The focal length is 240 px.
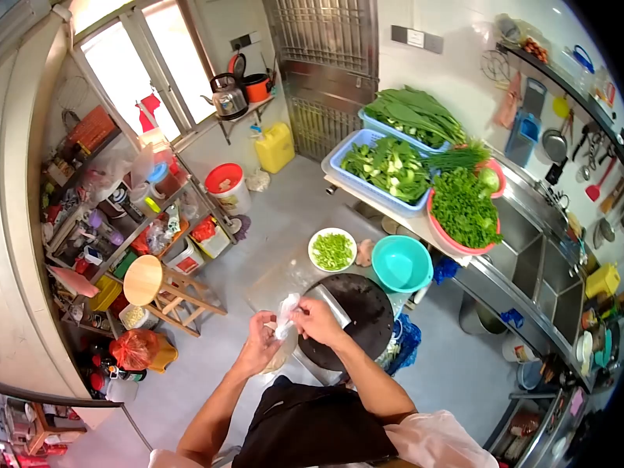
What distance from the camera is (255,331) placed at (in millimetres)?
460

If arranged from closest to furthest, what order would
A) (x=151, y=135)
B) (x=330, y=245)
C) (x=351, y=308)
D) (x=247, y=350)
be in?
1. (x=247, y=350)
2. (x=351, y=308)
3. (x=330, y=245)
4. (x=151, y=135)

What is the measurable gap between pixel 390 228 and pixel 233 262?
1238 mm

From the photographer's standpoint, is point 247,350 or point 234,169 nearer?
point 247,350

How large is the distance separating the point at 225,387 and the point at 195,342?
4.114ft

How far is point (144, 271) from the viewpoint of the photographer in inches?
38.24

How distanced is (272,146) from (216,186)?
22.69 inches

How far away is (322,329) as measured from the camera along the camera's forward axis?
44.5 cm

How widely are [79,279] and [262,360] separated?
4.147ft

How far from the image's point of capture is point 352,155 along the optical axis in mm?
984

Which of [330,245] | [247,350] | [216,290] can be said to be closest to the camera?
[247,350]

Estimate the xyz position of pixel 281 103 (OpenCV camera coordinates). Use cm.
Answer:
(-24.8, -117.9, 193.2)

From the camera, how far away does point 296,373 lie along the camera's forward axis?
1.376 metres

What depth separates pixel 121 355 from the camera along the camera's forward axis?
1.057 meters

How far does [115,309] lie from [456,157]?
7.782ft

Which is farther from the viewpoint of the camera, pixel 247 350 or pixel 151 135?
pixel 151 135

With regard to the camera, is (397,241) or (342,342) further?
(397,241)

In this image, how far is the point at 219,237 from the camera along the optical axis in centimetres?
158.4

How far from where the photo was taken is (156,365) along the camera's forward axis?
133.3cm

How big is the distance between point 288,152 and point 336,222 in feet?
4.146

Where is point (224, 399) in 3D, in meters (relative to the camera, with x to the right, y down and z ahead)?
(-0.167, 0.338, 0.378)

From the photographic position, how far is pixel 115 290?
1326 millimetres

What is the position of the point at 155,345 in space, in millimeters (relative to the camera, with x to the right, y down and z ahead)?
(-989, 732, 1183)
